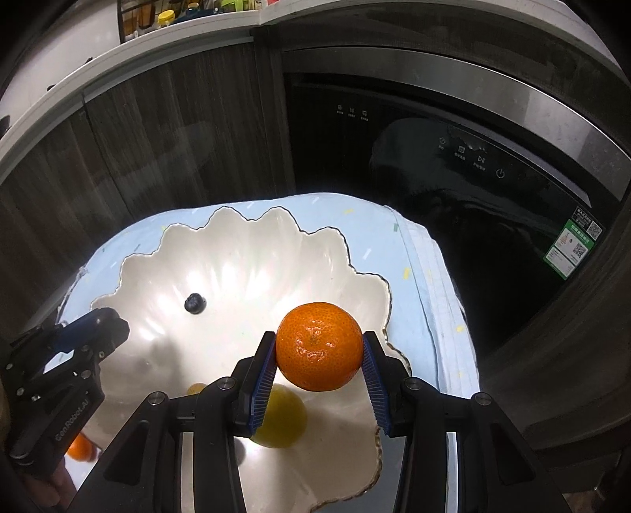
**Question:** how wide would u say the orange mandarin is
**Answer:** Approx. 4.0 cm.

**Question:** From the camera's point of view, which is nearer: the orange mandarin or the blueberry?
**Answer:** The orange mandarin.

**Question:** Let me check the distance from the blueberry seen at (194,303) to the yellow-green fruit seen at (282,422).
**Answer:** Approx. 15.2 cm.

**Question:** How far is the yellow-green fruit from where the picture was taken?
**Answer:** Approx. 12.9 cm.

